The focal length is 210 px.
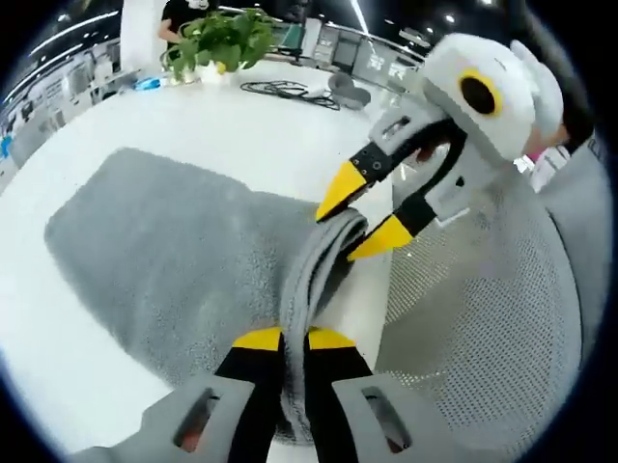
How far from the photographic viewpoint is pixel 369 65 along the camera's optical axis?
12.832ft

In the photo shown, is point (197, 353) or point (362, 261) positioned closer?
point (197, 353)

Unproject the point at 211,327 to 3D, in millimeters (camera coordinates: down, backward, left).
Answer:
(59, -113, 58)

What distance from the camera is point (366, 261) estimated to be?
7.74 inches

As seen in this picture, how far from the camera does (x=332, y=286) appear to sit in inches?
6.77

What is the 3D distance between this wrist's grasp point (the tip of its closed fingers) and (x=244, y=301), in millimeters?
37

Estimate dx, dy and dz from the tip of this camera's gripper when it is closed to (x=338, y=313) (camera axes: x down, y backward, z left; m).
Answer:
(0.013, -0.033, -0.032)

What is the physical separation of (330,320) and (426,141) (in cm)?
15.8

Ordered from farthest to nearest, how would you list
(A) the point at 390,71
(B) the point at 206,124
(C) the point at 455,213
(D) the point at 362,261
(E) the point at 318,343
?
(A) the point at 390,71, (B) the point at 206,124, (D) the point at 362,261, (C) the point at 455,213, (E) the point at 318,343

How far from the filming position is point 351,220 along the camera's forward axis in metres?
0.142

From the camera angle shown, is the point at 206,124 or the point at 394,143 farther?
the point at 206,124

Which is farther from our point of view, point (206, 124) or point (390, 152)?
point (206, 124)

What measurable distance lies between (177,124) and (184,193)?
0.779 feet

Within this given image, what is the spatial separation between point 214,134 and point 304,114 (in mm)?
224

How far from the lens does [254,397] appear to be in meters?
0.049

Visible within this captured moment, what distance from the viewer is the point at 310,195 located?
9.24 inches

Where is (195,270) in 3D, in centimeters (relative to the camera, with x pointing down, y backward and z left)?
(2.6, -13.4, 7.8)

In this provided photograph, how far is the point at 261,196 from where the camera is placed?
0.191m

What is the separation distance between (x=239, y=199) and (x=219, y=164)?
3.70 inches

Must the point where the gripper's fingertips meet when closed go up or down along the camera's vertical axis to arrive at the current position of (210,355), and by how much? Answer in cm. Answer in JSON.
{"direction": "down", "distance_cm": 2.4}

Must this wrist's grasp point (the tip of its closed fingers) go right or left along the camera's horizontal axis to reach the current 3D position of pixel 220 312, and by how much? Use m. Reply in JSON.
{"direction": "left", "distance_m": 0.051}

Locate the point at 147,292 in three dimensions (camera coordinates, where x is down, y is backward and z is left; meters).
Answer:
(0.041, -0.113, 0.112)

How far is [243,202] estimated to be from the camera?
0.180 metres

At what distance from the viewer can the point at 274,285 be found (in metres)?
0.141

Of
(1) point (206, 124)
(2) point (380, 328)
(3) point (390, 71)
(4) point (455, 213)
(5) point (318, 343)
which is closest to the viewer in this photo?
(5) point (318, 343)

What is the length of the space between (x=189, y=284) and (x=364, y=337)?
5.56 inches

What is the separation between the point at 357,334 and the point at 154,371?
0.520 feet
